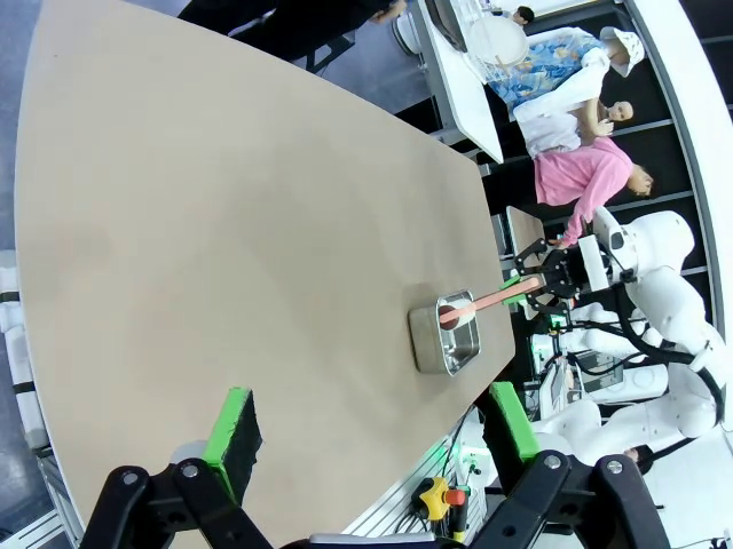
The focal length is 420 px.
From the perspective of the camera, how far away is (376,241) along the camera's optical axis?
0.606 meters

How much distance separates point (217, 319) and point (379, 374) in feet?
0.882

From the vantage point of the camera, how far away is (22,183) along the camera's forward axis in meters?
0.215

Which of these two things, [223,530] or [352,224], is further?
[352,224]

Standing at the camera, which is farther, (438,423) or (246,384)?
(438,423)

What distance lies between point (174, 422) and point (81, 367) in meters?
0.089

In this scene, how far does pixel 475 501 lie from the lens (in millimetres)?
1138

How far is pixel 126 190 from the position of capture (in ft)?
0.957

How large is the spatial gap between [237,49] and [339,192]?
232mm

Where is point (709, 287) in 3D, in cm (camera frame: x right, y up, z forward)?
(343.7, -6.9, 314.1)

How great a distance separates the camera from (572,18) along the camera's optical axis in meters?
3.593

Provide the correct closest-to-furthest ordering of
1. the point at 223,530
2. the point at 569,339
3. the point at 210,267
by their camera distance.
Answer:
the point at 223,530
the point at 210,267
the point at 569,339

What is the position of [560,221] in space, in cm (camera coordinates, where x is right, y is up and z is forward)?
(220.2, 67.3, 431.9)

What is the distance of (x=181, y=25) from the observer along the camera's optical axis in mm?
350

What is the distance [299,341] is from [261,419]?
98mm

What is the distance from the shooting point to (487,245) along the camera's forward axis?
1108 millimetres

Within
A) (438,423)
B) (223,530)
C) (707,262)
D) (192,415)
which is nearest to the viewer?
(223,530)

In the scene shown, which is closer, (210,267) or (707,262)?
(210,267)

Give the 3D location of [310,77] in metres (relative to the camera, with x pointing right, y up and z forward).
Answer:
(-0.078, 0.291, 0.542)

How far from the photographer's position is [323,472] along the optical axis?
42.5cm

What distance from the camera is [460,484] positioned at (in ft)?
3.371

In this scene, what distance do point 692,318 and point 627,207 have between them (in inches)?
153.90

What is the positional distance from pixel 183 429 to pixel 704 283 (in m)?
4.575
